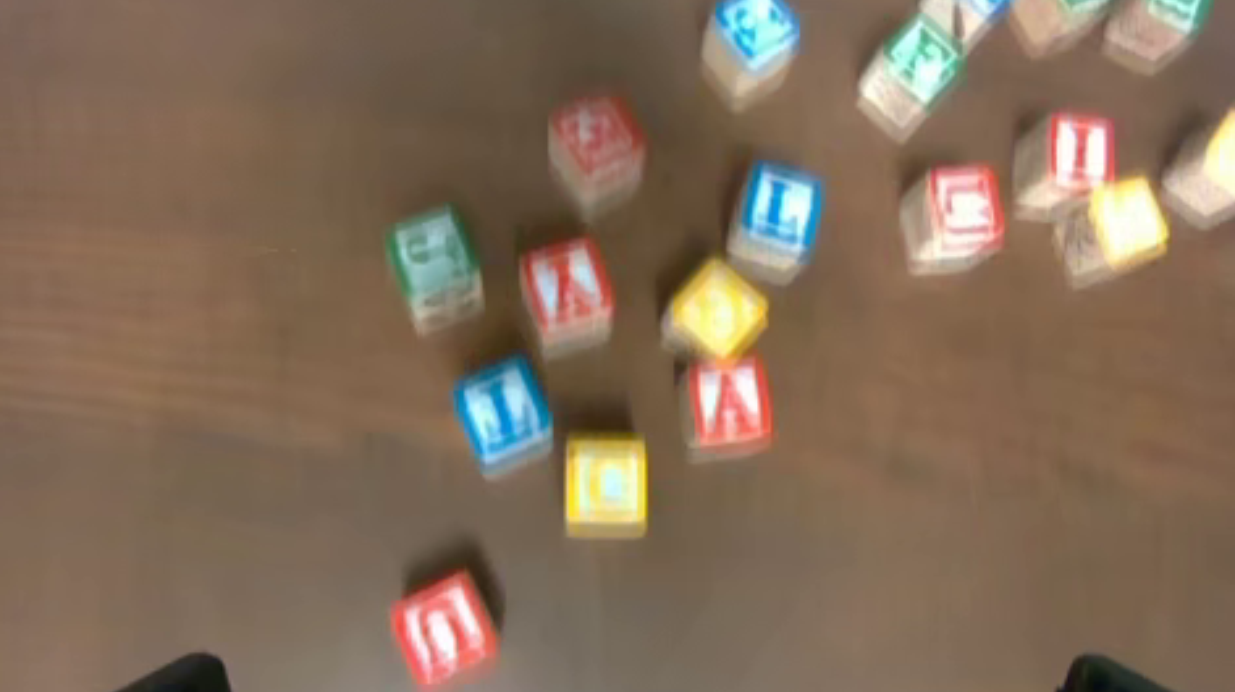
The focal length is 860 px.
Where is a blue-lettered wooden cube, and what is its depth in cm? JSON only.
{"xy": [502, 404], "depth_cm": 32.1}
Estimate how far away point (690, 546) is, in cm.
35.1
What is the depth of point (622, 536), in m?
0.348
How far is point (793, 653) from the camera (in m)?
0.348
